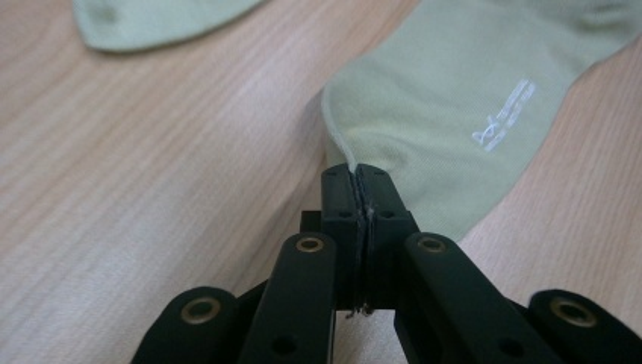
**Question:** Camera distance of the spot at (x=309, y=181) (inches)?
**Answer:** approx. 4.7 in

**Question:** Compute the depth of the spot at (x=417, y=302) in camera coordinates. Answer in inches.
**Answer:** approx. 2.7 in

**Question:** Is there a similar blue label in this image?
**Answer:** no

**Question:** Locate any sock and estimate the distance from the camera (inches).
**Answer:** (x=455, y=114), 5.2 in

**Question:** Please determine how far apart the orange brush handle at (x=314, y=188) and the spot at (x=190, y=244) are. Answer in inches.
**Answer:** no orange brush handle in view

